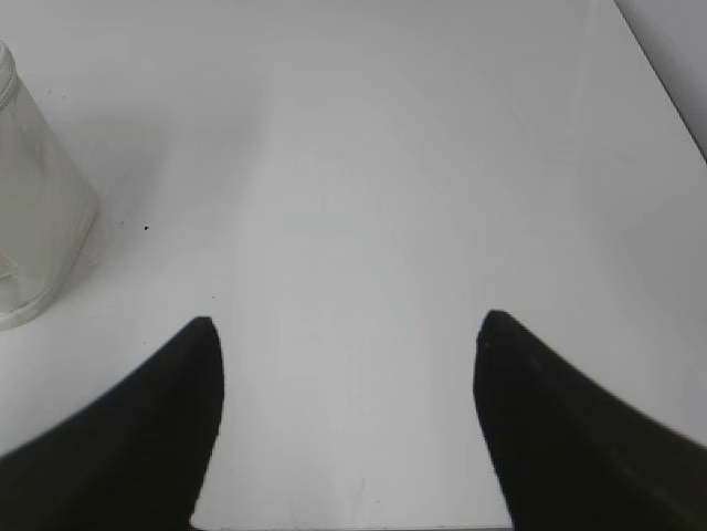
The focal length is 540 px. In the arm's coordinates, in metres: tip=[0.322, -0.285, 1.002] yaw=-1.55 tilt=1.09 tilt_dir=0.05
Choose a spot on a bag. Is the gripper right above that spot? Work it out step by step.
Bag: at (32, 221)
Going straight down, the gripper lands: below the picture
Offset right in the picture ≈ -0.203 m
Offset up in the picture ≈ 0.173 m
Picture right, in the arm's axes = (cos(yaw), sin(yaw)) = (cos(-1.55), sin(-1.55)) = (0.021, -1.000)
Picture up, in the arm's axes = (-sin(yaw), cos(yaw)) = (1.000, 0.021)
Move = offset right × picture right + offset up × picture up = -0.203 × (0.021, -1.000) + 0.173 × (1.000, 0.021) = (0.169, 0.207) m
Target = tip + move = (0.322, -0.285) + (0.169, 0.207) = (0.491, -0.078) m
Distance to move = √(0.169² + 0.207²) = 0.267 m
Lined up (within 0.02 m)? 0.267 ≥ 0.02, so no
